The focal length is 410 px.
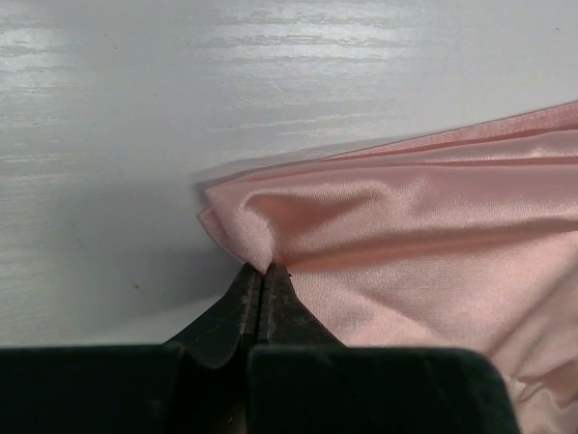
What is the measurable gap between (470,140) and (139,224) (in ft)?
0.43

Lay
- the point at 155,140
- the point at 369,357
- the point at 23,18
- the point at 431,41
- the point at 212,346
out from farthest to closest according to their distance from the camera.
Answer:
the point at 431,41
the point at 155,140
the point at 23,18
the point at 212,346
the point at 369,357

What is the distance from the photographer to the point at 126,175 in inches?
4.82

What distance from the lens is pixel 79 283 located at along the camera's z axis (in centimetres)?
12.9

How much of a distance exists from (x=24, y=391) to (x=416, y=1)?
0.15 m

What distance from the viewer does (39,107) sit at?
0.11 metres

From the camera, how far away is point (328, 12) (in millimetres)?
127

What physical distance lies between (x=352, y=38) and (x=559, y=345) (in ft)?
0.75

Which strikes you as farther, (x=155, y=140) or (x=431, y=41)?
(x=431, y=41)

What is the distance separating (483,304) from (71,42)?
7.95 inches

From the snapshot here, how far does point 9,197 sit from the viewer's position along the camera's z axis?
0.11 meters

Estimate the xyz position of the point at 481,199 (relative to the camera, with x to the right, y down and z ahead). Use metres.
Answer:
(0.078, -0.007, 0.165)

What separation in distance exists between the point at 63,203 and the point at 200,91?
2.07 inches

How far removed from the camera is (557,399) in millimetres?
267

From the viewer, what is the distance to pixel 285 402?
0.100 ft

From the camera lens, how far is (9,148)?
0.356ft

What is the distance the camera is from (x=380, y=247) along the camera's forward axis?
164 mm

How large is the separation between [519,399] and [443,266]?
0.14 meters

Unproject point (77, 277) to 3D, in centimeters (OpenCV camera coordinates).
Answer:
(-6.8, 1.9, 12.8)

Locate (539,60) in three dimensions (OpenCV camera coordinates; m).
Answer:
(0.100, -0.062, 0.163)

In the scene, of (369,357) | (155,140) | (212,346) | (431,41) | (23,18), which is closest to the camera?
(369,357)

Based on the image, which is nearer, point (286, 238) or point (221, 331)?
point (221, 331)
